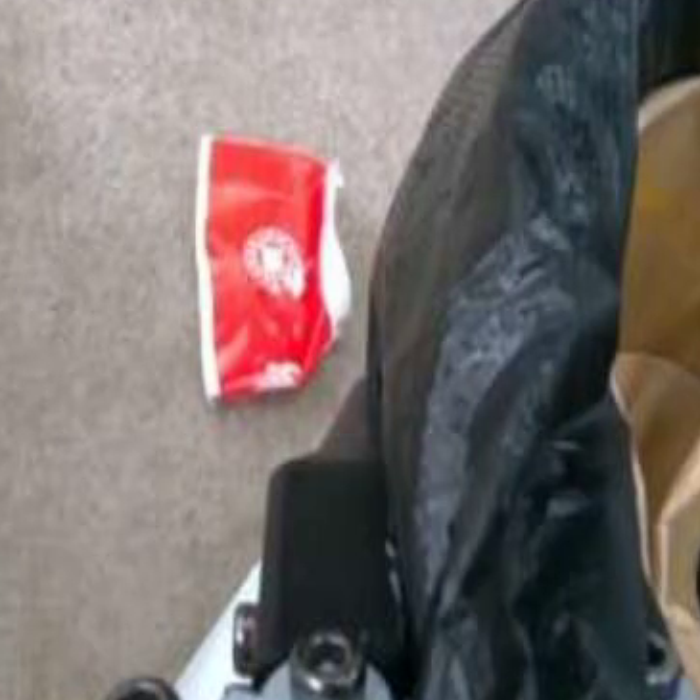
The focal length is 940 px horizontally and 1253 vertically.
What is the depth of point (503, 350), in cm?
9.4
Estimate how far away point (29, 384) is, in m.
0.535
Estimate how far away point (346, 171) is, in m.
0.729
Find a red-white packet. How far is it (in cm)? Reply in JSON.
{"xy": [265, 267], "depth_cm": 61.0}
